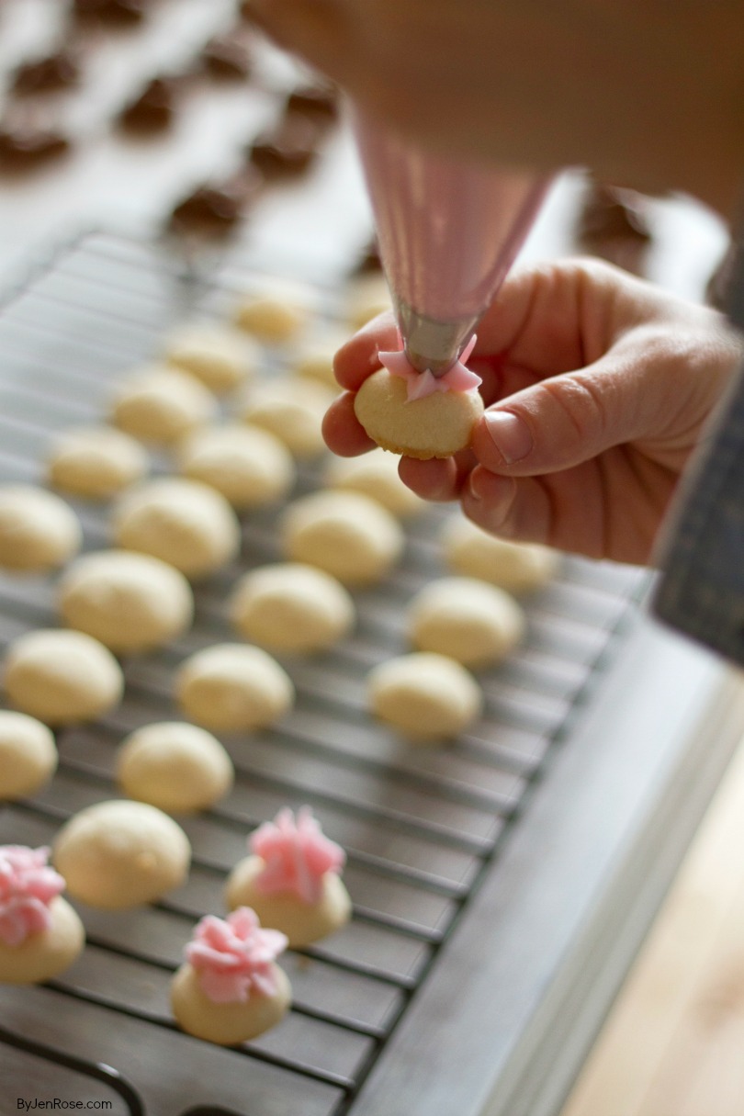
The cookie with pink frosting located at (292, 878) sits 48.1 cm from the camera.
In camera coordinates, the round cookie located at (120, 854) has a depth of 48.7 cm.
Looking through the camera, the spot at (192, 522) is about 60.8 cm away.
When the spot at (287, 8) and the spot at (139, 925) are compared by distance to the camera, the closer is the spot at (287, 8).
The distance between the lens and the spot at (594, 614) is 59.9 cm.
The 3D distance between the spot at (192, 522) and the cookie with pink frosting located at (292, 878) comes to 15.9 cm.
